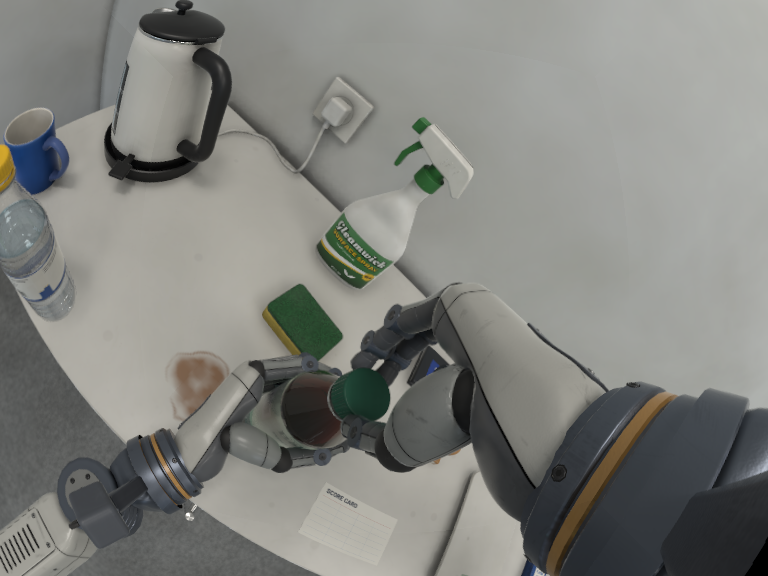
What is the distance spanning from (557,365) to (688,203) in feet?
1.59

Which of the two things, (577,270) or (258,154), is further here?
(258,154)

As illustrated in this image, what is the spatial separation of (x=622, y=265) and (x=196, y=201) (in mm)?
671

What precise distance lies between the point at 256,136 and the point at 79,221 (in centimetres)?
36.2

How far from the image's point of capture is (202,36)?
0.23 meters

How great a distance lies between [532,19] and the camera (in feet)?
0.87

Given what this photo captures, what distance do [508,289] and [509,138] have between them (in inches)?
10.41

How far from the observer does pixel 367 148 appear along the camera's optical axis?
483 millimetres

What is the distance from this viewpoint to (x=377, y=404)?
182 mm

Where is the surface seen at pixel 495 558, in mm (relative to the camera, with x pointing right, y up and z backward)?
(198, -480, -382)

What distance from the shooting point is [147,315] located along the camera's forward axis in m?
0.29

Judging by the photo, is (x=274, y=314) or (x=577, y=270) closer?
(x=274, y=314)

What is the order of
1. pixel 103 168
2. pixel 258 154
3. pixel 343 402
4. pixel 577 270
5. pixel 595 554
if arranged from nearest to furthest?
pixel 595 554 < pixel 343 402 < pixel 103 168 < pixel 577 270 < pixel 258 154

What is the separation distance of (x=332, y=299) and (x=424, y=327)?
323mm

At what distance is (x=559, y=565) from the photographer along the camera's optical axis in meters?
0.04

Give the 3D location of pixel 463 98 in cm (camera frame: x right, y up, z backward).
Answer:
(11.2, 26.7, -37.5)

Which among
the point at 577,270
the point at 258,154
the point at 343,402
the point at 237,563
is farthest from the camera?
the point at 237,563

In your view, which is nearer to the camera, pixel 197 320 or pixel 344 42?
pixel 197 320

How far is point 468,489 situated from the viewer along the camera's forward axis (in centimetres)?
43.0

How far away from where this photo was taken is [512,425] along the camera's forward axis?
69mm

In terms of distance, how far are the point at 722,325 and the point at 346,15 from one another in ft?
2.83

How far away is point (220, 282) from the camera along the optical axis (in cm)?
36.9

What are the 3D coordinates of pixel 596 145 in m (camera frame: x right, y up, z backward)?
(0.293, 0.196, -0.329)
